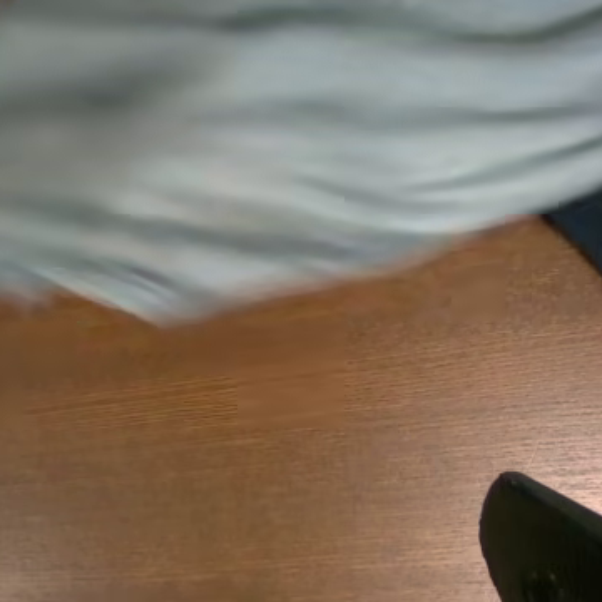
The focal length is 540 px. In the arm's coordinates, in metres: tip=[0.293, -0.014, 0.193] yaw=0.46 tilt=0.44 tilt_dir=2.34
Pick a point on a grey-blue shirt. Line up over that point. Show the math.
Grey-blue shirt: at (203, 151)
Where the gripper would land: (286, 358)
Gap right in the picture ≈ -0.046 m
Gap up in the picture ≈ 0.113 m
Picture right, in the arm's axes = (cos(yaw), sin(yaw)) = (cos(0.46), sin(0.46)) = (0.896, 0.444)
Picture up, in the arm's axes = (-sin(yaw), cos(yaw)) = (-0.444, 0.896)
Move = gap right * picture right + gap up * picture up = -0.046 * (0.896, 0.444) + 0.113 * (-0.444, 0.896) = (-0.091, 0.081) m
New position = tip + move = (0.293, -0.014) + (-0.091, 0.081) = (0.202, 0.067) m
Length of the move = sqrt((-0.091)^2 + 0.081^2) = 0.122 m
Lined up before moving (within 0.02 m)? 0.122 >= 0.02, so no
